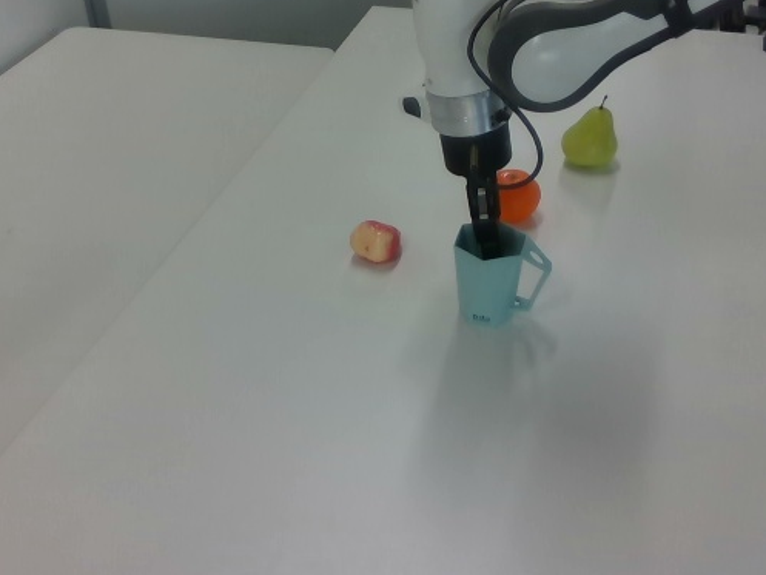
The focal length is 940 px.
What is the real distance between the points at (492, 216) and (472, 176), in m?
0.048
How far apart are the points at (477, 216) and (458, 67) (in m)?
0.167
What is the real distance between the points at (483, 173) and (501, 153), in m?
0.029
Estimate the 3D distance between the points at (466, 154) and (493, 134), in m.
0.036
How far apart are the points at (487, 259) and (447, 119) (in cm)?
19.9
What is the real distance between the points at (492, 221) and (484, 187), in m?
0.038
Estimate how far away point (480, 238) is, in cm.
105.3
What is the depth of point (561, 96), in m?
0.846
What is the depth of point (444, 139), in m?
1.011
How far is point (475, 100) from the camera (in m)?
0.955
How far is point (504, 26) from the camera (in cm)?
84.1
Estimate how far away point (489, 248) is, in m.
1.086
